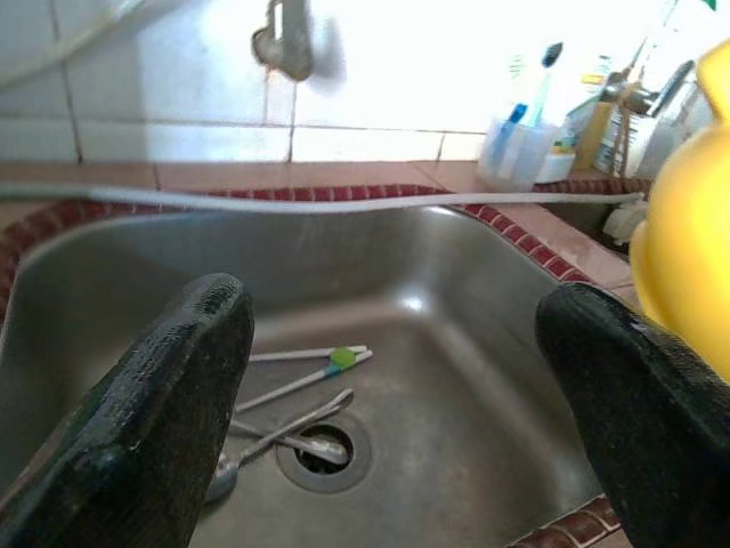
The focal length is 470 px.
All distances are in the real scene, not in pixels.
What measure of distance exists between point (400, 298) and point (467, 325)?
0.079 m

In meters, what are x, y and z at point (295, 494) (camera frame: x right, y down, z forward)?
(-0.054, 0.171, 0.354)

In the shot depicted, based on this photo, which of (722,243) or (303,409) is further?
(303,409)

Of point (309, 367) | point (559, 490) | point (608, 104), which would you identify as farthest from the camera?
point (608, 104)

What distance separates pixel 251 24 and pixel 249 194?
0.145m

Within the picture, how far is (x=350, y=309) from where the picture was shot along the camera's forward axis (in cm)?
50.4

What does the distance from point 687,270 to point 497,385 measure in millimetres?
335

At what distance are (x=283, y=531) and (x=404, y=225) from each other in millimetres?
291

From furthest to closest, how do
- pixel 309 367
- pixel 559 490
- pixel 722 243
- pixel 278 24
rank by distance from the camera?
pixel 309 367
pixel 559 490
pixel 278 24
pixel 722 243

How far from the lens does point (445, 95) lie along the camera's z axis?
0.520 m

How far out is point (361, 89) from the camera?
0.471 m

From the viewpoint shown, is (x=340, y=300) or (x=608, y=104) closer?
(x=340, y=300)

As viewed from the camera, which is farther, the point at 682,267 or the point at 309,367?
the point at 309,367

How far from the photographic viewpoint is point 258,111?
43.6cm

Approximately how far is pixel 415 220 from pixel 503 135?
5.07 inches

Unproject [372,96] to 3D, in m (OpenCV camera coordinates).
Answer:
(0.007, -0.186, 0.481)

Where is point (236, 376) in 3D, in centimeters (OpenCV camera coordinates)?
(-2.5, 2.0, 9.0)

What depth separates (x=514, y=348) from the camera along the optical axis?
441 millimetres

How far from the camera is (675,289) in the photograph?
143 millimetres

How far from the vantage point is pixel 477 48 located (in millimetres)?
505

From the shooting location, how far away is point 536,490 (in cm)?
39.0

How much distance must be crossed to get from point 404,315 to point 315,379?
0.133m

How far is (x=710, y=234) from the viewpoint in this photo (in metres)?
0.136
